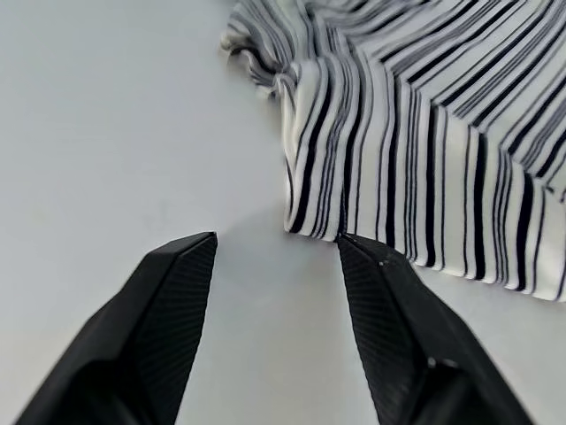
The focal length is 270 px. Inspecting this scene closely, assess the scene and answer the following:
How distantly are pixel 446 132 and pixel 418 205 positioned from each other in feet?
0.14

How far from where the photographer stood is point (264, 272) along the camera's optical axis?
10.1 cm

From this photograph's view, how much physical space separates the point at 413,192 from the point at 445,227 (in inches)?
0.84

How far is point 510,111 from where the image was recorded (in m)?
0.14

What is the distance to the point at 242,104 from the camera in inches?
4.65

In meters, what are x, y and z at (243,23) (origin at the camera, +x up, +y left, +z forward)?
(0.093, 0.020, 0.122)

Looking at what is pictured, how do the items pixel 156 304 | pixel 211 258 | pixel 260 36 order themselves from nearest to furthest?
1. pixel 156 304
2. pixel 211 258
3. pixel 260 36

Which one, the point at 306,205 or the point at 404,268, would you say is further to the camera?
the point at 306,205

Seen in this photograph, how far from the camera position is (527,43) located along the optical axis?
157 mm

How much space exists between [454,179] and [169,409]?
0.456ft

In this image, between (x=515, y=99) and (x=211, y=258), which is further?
(x=515, y=99)

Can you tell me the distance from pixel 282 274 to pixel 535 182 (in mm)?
133

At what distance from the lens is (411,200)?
4.67 inches

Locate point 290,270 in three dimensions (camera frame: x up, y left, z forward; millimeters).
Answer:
(-16, -1, 104)

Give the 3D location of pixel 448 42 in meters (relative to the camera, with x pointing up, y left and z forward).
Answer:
(0.103, -0.090, 0.148)

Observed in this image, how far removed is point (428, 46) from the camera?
14.3cm

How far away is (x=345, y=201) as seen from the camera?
10.8 cm

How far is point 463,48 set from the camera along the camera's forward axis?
0.15 meters

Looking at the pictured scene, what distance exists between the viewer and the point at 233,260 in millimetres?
101

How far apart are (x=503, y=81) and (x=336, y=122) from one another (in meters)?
0.11

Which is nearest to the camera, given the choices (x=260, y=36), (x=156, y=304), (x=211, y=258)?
(x=156, y=304)

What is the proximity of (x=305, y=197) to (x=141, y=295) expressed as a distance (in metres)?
0.07

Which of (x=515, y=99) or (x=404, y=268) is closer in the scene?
(x=404, y=268)
